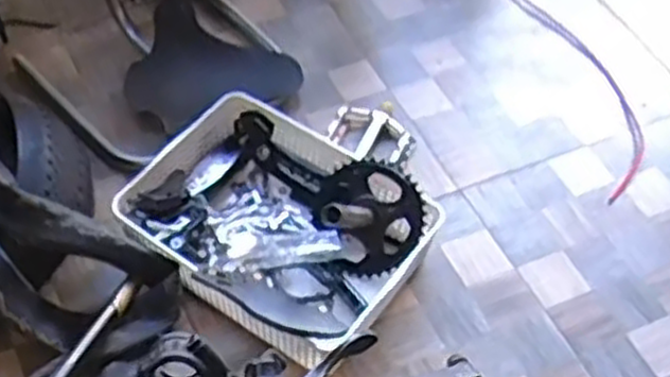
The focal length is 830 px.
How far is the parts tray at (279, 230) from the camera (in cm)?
100.4
